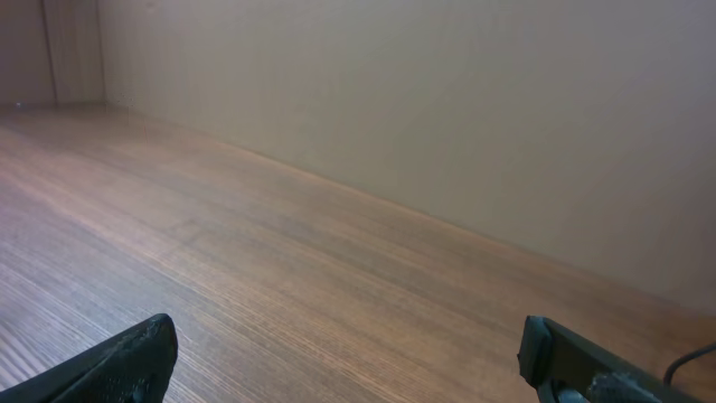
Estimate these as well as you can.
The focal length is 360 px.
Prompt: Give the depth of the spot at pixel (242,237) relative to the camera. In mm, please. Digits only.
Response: 474

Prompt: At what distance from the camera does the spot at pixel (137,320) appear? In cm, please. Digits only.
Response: 32.2

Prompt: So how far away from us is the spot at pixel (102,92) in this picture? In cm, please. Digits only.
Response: 91.9

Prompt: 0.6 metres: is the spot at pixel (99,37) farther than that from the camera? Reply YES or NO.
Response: YES

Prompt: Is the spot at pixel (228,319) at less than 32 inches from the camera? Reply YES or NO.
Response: YES

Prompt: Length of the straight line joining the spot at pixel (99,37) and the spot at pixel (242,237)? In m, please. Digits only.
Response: 0.760

